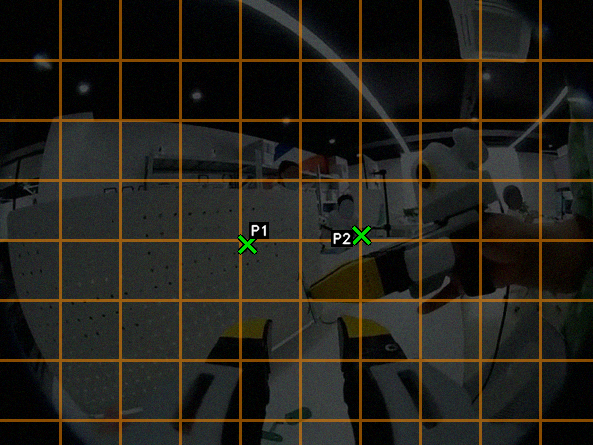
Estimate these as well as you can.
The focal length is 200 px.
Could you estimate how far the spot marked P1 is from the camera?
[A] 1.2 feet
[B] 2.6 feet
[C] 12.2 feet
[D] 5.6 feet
[A] 1.2 feet
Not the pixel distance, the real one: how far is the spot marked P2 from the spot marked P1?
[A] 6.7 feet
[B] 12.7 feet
[A] 6.7 feet
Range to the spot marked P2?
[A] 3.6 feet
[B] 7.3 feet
[B] 7.3 feet
